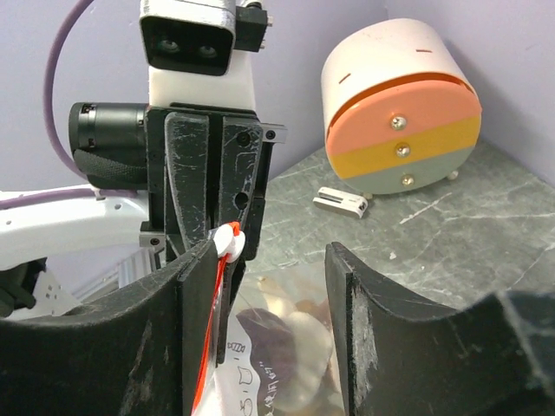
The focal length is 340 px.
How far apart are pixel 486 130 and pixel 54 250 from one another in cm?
69.3

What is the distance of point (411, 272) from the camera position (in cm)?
55.3

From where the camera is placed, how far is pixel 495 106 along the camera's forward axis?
56.7 cm

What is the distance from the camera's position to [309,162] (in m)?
0.789

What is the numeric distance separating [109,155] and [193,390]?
19.5 centimetres

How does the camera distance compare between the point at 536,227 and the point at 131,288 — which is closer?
the point at 131,288

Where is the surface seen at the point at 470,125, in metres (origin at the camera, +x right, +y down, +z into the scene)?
(0.267, -0.115, 0.484)

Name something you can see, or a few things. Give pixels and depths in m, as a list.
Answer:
- small white clip (342, 202): 0.655 m

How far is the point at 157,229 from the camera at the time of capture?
0.729ft

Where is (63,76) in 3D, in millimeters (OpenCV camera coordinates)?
(-353, -207, 540)

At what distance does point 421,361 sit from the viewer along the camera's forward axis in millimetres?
53

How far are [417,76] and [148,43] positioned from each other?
0.382 m

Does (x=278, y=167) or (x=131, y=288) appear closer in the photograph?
(x=131, y=288)

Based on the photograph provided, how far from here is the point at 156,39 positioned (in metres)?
0.155

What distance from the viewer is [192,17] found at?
145 millimetres

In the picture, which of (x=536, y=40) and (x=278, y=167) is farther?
(x=278, y=167)

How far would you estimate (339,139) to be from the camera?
502mm

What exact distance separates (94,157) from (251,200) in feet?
0.457
